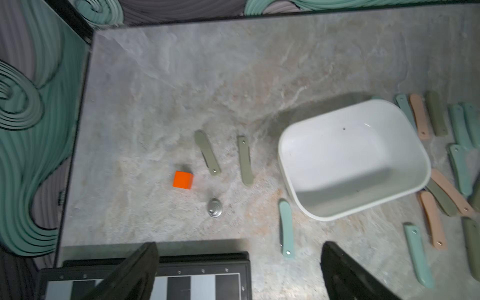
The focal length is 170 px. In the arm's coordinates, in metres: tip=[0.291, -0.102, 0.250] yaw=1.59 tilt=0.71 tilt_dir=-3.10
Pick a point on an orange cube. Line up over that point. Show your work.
Orange cube: pixel (183, 179)
Going straight down, the gripper lands at: (239, 211)
Gap right in the picture ≈ -0.107 m
Gap up in the picture ≈ 0.057 m
Picture right, in the arm's axes = (cos(yaw), sin(yaw)) = (cos(1.59), sin(1.59)) = (-0.019, 1.000)
Picture up, in the arm's axes = (-sin(yaw), cos(yaw)) = (-1.000, -0.019)
Move = gap right × picture right + gap up × picture up = -0.107 × (-0.019, 1.000) + 0.057 × (-1.000, -0.019) = (-0.055, -0.108) m
Target = tip + move = (0.291, -0.102) + (-0.055, -0.108) = (0.236, -0.210) m
Length of the move = √((-0.055)² + (-0.108)²) = 0.121 m
Lined up before the move (within 0.02 m)? 0.121 ≥ 0.02, so no
